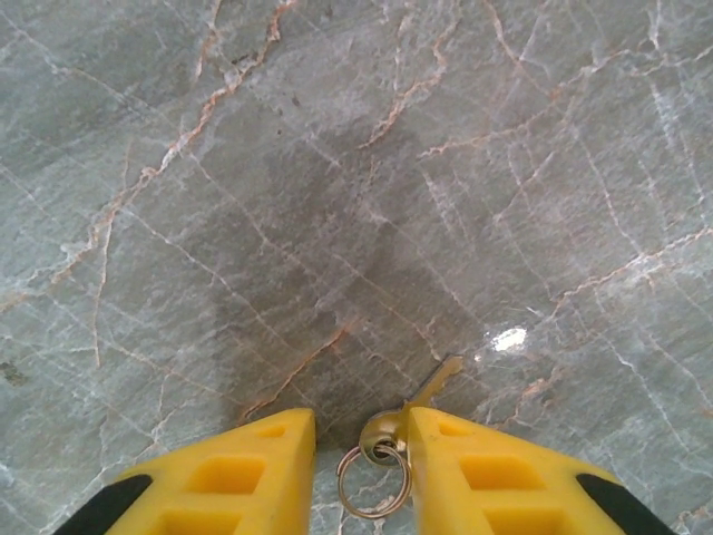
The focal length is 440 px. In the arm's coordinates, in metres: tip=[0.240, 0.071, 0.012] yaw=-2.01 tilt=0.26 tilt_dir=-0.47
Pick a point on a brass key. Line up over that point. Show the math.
Brass key: at (423, 390)
Where the gripper would land: (362, 427)
Error right in the picture ≈ 0.013 m
Error up in the picture ≈ 0.008 m
Picture right, in the arm's axes = (cos(yaw), sin(yaw)) = (cos(-2.01), sin(-2.01)) = (-0.425, -0.905)
Picture up, in the arm's axes = (-sin(yaw), cos(yaw)) = (0.905, -0.425)
Move = error right * picture right + error up * picture up = 0.013 * (-0.425, -0.905) + 0.008 * (0.905, -0.425) = (0.002, -0.015) m
Goal = tip + move = (0.240, 0.071) + (0.002, -0.015) = (0.242, 0.056) m
Length of the move = sqrt(0.002^2 + (-0.015)^2) = 0.015 m
Lined up before moving (within 0.02 m)? 0.015 < 0.02, so yes
